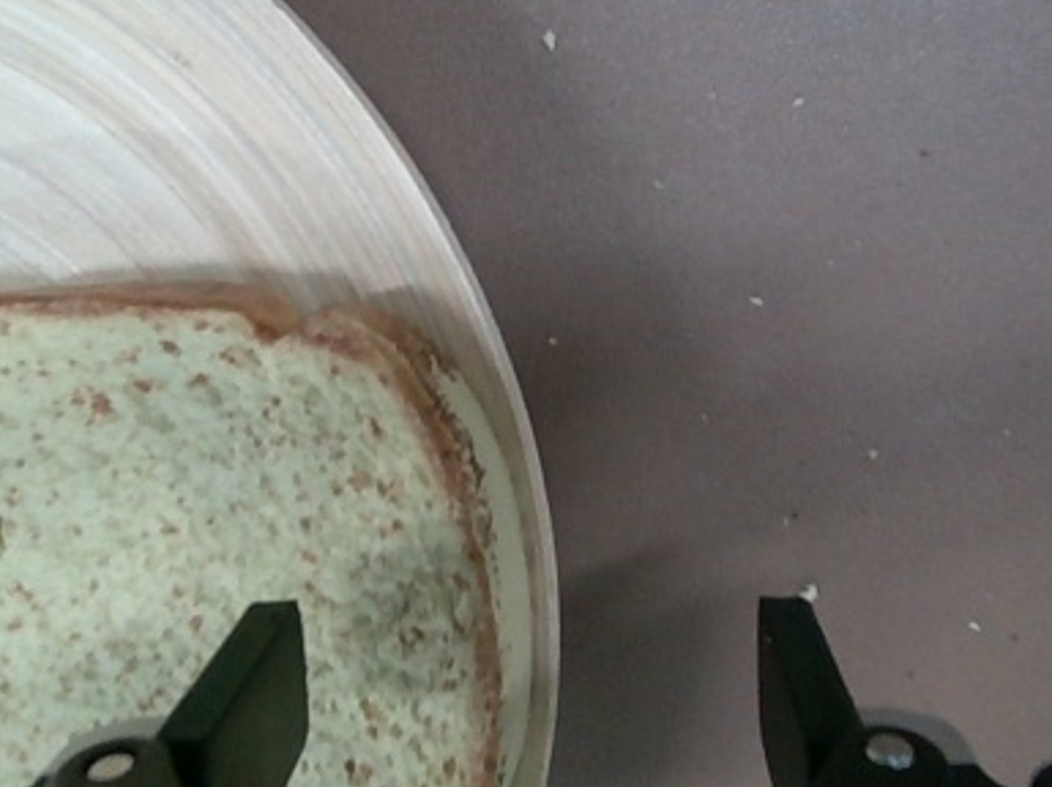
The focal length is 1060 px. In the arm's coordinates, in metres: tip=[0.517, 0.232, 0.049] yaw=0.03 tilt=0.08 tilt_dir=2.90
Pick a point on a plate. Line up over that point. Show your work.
Plate: at (50, 88)
Spot straight below the gripper: (544, 593)
Offset right in the picture ≈ -0.082 m
Offset up in the picture ≈ 0.088 m
Picture right, in the arm's axes = (cos(yaw), sin(yaw)) = (cos(0.03), sin(0.03)) = (1.000, 0.030)
Picture up, in the arm's axes = (-sin(yaw), cos(yaw)) = (-0.030, 1.000)
Move = offset right × picture right + offset up × picture up = -0.082 × (1.000, 0.030) + 0.088 × (-0.030, 1.000) = (-0.085, 0.086) m
Goal = tip + move = (0.517, 0.232) + (-0.085, 0.086) = (0.432, 0.318) m
Distance to move = √((-0.085)² + 0.086²) = 0.121 m
Lined up already (within 0.02 m)? 0.121 ≥ 0.02, so no
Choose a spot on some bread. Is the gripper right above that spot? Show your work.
Bread: at (105, 528)
Spot straight below the gripper: (544, 593)
Offset right in the picture ≈ -0.073 m
Offset up in the picture ≈ 0.014 m
Picture right, in the arm's axes = (cos(yaw), sin(yaw)) = (cos(0.03), sin(0.03)) = (1.000, 0.030)
Picture up, in the arm's axes = (-sin(yaw), cos(yaw)) = (-0.030, 1.000)
Move = offset right × picture right + offset up × picture up = -0.073 × (1.000, 0.030) + 0.014 × (-0.030, 1.000) = (-0.073, 0.012) m
Goal = tip + move = (0.517, 0.232) + (-0.073, 0.012) = (0.444, 0.244) m
Distance to move = √((-0.073)² + 0.012²) = 0.074 m
Lined up (within 0.02 m)? 0.074 ≥ 0.02, so no
